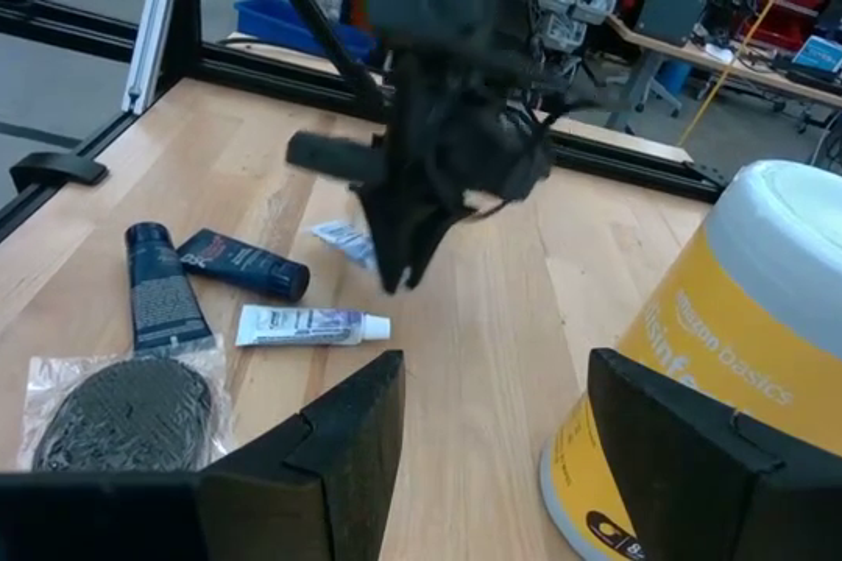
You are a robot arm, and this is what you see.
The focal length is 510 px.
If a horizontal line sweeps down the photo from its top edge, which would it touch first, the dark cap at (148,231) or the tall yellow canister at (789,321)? the dark cap
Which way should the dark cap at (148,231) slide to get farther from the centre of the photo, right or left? left
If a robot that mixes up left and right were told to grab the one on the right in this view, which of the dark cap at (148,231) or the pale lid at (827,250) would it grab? the dark cap
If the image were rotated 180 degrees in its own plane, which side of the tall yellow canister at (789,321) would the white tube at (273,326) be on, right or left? right
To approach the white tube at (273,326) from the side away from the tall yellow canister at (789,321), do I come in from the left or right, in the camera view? left
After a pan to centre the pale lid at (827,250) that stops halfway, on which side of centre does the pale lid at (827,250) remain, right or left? right
